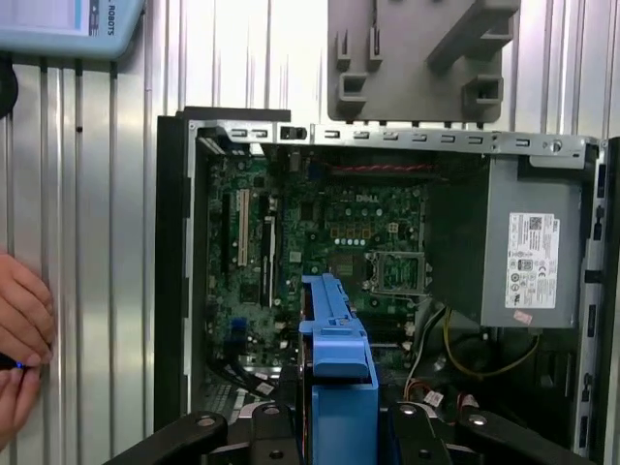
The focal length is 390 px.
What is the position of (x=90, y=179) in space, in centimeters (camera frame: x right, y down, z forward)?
(-25.8, -6.8, 45.3)

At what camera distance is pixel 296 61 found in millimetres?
456

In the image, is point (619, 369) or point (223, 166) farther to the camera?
point (223, 166)

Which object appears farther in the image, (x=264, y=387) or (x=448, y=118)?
(x=448, y=118)

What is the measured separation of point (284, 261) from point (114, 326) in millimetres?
223

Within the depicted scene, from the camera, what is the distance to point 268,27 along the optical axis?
453 mm

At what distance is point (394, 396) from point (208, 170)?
36.2 cm

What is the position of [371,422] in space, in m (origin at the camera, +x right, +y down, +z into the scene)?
(0.020, 0.059, 0.122)

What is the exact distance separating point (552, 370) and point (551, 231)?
118 millimetres

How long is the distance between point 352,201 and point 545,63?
298 millimetres

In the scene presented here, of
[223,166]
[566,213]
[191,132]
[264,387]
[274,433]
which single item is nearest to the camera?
[274,433]

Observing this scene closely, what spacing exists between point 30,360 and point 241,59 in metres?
0.422

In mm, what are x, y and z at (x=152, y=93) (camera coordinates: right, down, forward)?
(-183, -170, 452)

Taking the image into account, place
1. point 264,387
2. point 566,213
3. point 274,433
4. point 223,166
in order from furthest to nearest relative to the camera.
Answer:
point 223,166
point 264,387
point 566,213
point 274,433

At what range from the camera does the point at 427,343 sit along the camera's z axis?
0.464 meters

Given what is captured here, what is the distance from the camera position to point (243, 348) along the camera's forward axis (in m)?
0.444

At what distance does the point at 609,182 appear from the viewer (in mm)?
300

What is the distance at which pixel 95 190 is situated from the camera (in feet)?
1.490

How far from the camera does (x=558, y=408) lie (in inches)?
13.24

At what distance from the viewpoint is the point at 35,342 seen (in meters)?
0.435

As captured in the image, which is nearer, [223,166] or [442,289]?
[442,289]

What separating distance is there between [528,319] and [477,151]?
0.144 m

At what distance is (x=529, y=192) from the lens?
309mm
